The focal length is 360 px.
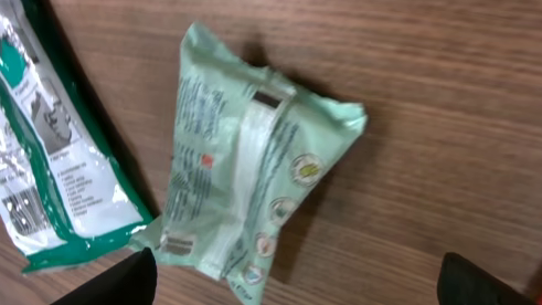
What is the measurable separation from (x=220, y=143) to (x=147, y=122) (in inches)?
3.25

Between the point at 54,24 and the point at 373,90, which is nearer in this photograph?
the point at 373,90

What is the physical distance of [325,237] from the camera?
7.03 inches

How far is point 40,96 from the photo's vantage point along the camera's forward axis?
0.222 m

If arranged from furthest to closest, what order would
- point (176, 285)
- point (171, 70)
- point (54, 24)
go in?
point (176, 285)
point (54, 24)
point (171, 70)

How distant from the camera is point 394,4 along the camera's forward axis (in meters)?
0.130

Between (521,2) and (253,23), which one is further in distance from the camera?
(253,23)

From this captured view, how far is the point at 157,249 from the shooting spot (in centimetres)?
17.8

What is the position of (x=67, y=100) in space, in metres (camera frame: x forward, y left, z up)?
(0.213, 0.116, 0.030)

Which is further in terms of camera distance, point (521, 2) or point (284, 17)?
point (284, 17)

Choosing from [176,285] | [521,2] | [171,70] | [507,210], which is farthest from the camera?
[176,285]

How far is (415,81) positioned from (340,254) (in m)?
0.092

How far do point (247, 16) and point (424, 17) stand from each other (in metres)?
0.076

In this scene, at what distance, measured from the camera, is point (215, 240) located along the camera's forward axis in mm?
175

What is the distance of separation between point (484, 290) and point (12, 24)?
0.251m

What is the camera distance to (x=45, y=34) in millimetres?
214

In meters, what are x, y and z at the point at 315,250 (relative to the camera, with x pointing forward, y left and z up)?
(0.184, -0.023, -0.050)

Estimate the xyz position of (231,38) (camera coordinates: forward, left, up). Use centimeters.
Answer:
(16.7, 1.8, 5.3)

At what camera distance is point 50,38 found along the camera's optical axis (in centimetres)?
21.6

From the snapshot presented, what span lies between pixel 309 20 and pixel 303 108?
4.1 cm

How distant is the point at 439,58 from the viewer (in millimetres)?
128

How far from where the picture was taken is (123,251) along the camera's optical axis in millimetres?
262

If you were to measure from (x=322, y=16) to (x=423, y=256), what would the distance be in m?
0.114
